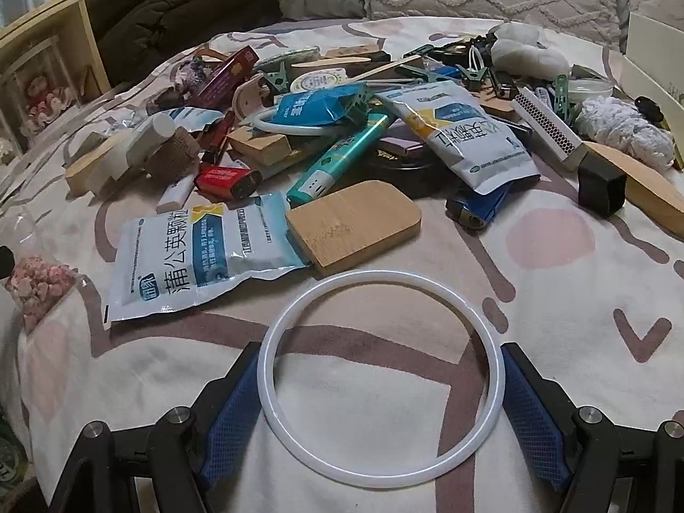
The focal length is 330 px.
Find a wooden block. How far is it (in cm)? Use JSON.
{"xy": [352, 218], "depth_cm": 14.2}
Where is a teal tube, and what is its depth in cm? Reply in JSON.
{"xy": [336, 160], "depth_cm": 16.5}
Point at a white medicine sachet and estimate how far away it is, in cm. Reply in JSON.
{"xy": [197, 256], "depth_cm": 12.7}
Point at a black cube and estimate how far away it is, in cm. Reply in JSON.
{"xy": [601, 187], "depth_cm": 13.6}
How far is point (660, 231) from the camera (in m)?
0.135
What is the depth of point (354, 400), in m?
0.091
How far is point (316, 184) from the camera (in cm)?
15.9
